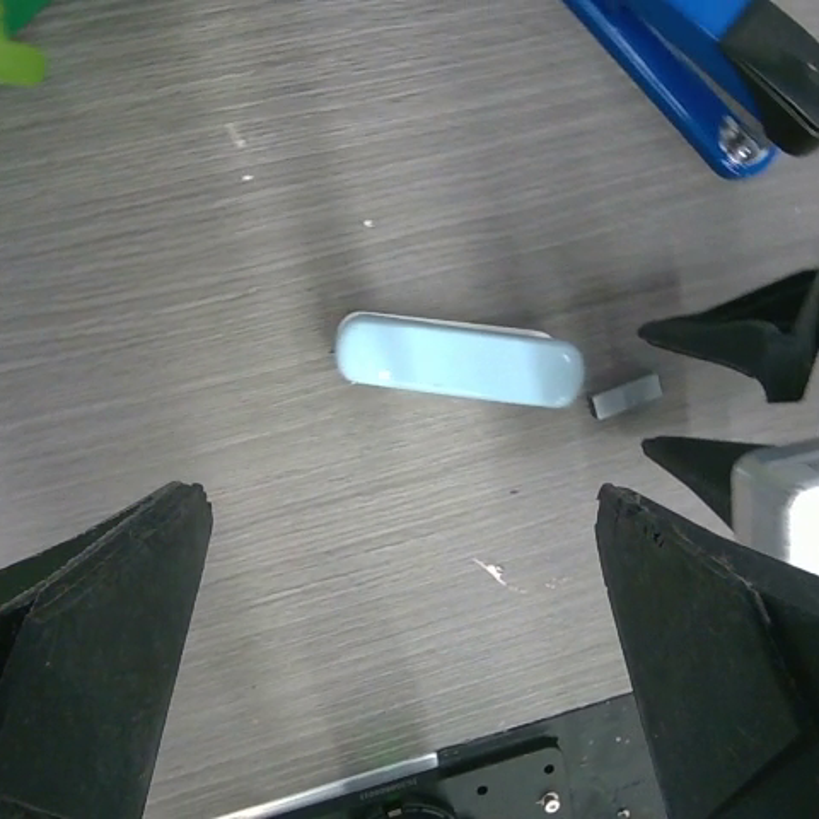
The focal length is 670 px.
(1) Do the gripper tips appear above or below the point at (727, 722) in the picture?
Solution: above
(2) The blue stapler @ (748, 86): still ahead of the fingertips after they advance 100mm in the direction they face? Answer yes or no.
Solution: yes
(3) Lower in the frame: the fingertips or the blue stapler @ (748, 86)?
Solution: the fingertips
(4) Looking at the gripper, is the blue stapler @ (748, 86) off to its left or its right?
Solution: right
